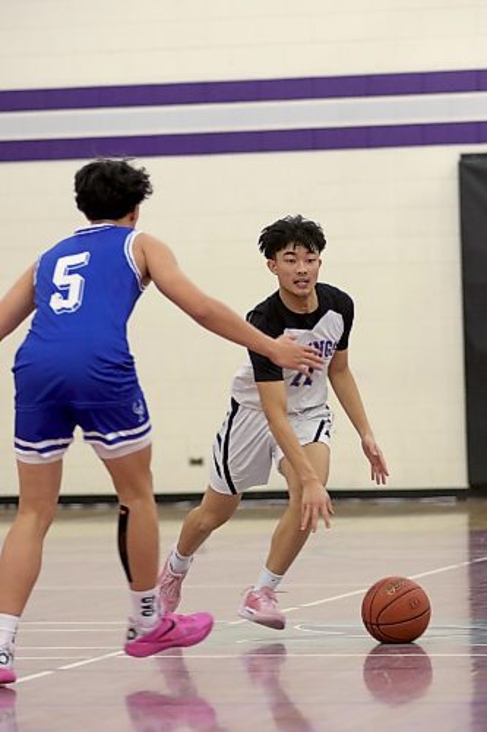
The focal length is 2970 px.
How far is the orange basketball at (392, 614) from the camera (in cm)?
1178.8
